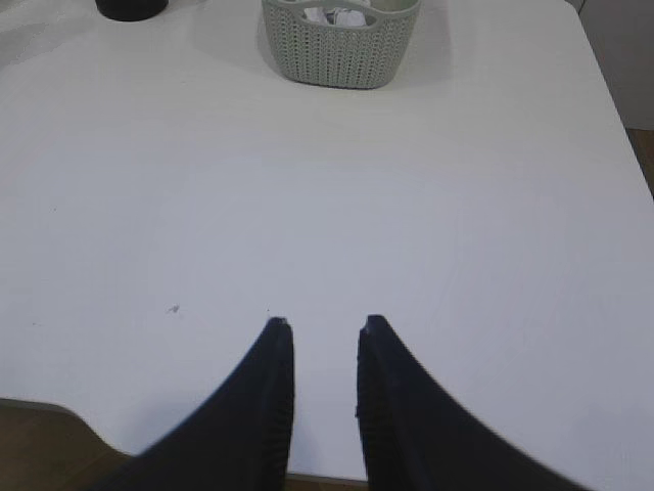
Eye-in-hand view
Query: Quick one: depth of pixel x=268, y=308?
Result: 14in.
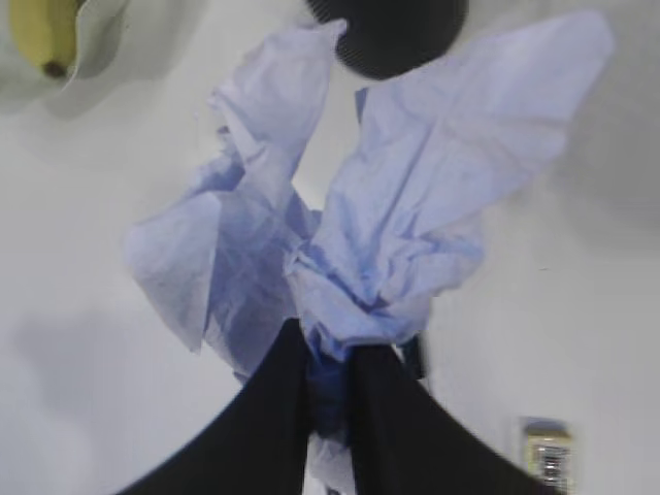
Query: Quick one: depth of pixel x=467, y=380?
Result: 11in.
